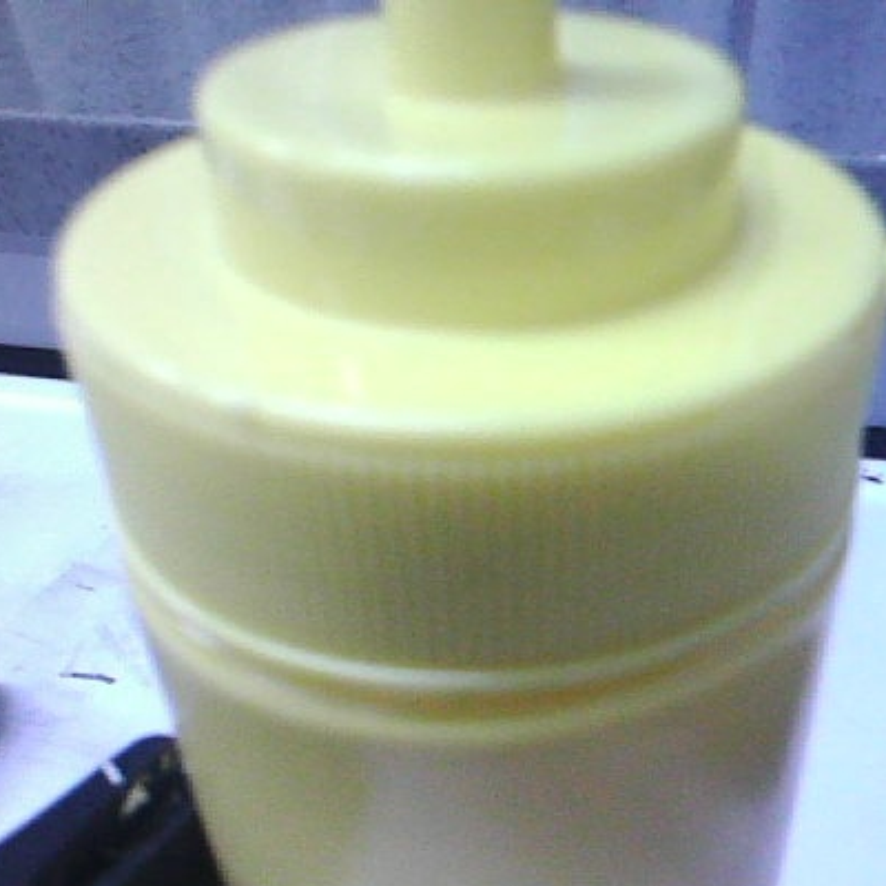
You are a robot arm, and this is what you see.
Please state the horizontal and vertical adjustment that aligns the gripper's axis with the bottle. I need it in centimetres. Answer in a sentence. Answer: In the plane perpendicular to the gripper's axis, the tool must move to align with the bottle by 0.7 cm to the left and 5.6 cm up.
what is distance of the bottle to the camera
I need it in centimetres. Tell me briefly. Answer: The bottle appears at a camera distance of 6.8 cm.
